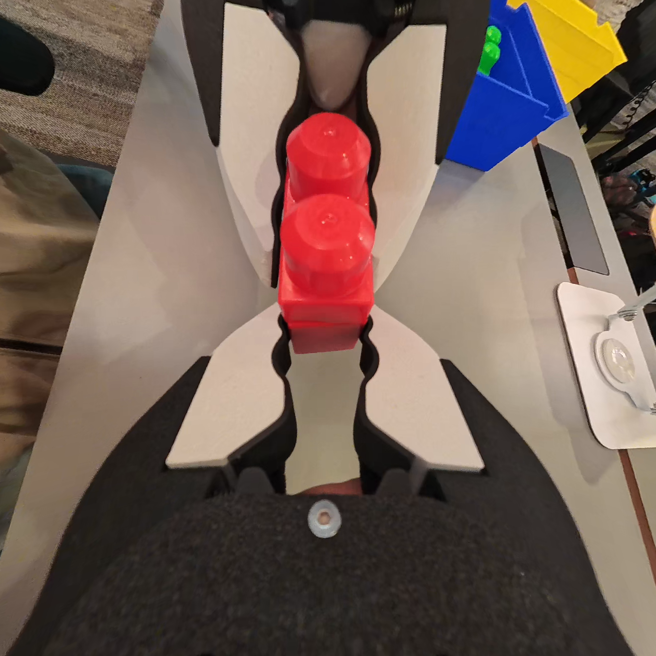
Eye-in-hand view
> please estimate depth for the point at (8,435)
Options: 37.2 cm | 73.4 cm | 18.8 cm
18.8 cm
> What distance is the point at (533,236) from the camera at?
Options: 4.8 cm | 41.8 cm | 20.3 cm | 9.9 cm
41.8 cm
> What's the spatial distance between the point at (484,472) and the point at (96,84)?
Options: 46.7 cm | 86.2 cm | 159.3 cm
159.3 cm
